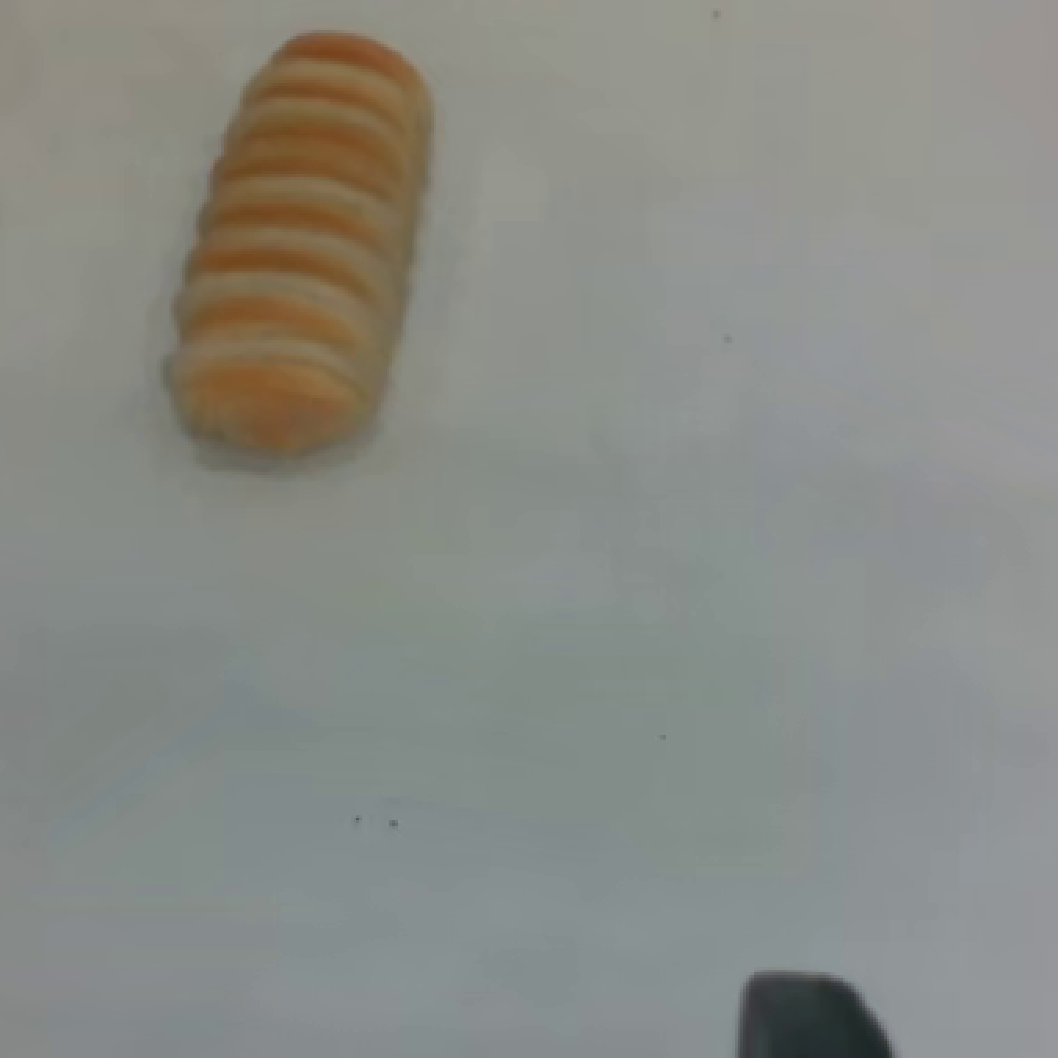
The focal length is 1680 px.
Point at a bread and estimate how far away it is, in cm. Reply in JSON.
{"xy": [296, 241], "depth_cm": 47.6}
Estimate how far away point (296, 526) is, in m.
0.482
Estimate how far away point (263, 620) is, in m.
0.469
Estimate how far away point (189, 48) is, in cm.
56.5
